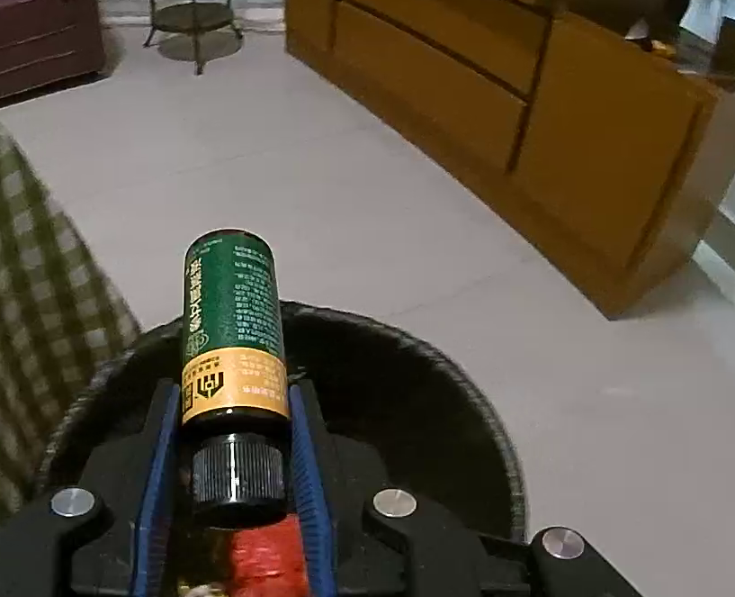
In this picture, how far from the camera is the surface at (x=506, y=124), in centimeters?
Looks like 108.6 centimeters.
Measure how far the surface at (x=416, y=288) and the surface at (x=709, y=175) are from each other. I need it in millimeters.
They're about 628 millimeters apart.
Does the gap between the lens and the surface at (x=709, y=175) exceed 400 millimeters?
yes
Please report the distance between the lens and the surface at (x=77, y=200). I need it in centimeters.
The camera is 111.5 centimeters from the surface at (x=77, y=200).
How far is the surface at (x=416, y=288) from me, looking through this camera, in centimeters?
Its depth is about 105.1 centimeters.
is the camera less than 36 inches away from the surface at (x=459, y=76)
no
